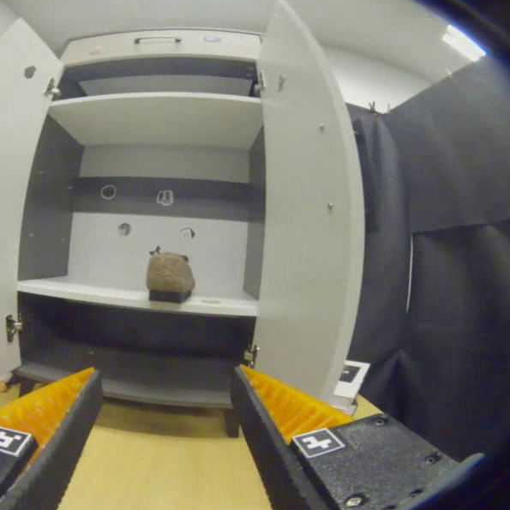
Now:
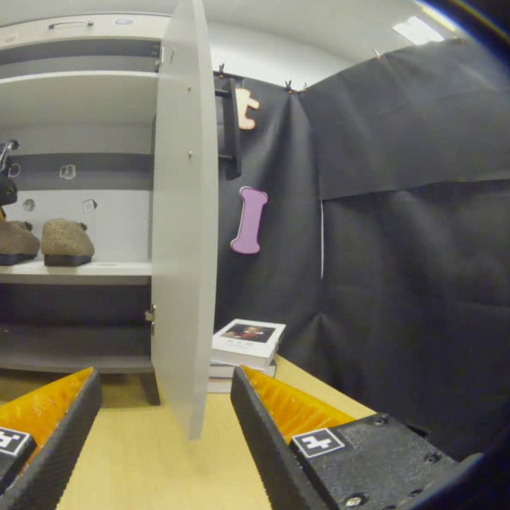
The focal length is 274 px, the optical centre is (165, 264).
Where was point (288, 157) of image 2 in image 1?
[379, 186]
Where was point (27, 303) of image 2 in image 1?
[117, 327]
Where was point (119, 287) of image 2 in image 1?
[215, 319]
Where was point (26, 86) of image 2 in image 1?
[121, 106]
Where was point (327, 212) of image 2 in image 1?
[417, 245]
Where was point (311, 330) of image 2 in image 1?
[388, 368]
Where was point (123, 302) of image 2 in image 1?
[218, 334]
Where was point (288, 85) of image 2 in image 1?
[372, 106]
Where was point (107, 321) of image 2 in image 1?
[197, 352]
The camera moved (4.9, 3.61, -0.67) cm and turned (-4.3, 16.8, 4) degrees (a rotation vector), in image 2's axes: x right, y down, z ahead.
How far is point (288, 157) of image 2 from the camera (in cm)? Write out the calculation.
Same point in image 1: (379, 186)
Lens distortion: too large to triangulate
Estimated depth ≈ 103.2 cm
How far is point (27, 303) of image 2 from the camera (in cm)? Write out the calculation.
Same point in image 1: (117, 327)
Lens distortion: too large to triangulate
Estimated depth ≈ 66.5 cm
